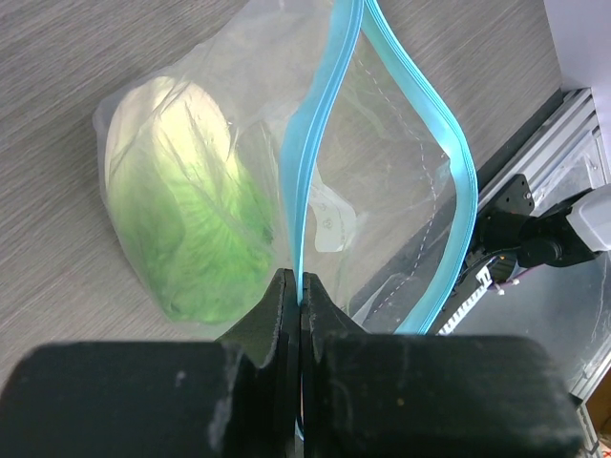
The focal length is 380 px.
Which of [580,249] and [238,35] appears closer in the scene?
[238,35]

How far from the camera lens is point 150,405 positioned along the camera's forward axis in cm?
3.0

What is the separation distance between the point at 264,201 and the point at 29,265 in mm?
192

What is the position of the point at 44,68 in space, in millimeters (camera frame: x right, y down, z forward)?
(-195, -121, 276)

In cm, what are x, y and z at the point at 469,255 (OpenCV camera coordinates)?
(22.7, 3.4, 52.1)

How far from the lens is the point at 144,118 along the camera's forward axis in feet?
0.855

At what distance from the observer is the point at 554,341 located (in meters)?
0.685

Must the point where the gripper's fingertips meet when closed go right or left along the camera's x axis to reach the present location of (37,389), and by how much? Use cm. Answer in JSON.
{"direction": "left", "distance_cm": 1.9}

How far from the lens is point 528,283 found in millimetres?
616

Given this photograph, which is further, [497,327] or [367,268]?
[497,327]

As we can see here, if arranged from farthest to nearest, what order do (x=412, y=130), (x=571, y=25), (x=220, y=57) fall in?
(x=571, y=25), (x=412, y=130), (x=220, y=57)

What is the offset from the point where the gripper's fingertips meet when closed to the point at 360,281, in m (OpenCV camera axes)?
(0.067, 0.042, 0.297)

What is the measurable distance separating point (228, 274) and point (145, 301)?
0.335 feet

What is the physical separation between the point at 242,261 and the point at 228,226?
0.097 ft

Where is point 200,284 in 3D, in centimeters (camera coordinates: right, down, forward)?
(-8.0, 4.1, 28.6)

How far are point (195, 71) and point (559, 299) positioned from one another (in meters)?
0.705

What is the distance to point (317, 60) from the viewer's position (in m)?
0.366

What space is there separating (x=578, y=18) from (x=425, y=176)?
334 mm

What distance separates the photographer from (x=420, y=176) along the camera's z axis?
466 millimetres

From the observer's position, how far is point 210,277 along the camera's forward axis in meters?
0.287

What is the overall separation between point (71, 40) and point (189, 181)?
0.468 feet

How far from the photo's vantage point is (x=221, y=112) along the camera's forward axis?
329mm

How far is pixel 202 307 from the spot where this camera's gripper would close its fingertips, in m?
0.165

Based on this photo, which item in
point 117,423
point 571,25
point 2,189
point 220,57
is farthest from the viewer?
point 571,25

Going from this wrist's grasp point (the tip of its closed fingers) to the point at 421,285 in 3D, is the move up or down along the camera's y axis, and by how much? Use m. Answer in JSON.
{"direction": "down", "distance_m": 0.053}

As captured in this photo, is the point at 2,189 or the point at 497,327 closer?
the point at 2,189

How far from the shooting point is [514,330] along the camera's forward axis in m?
0.619
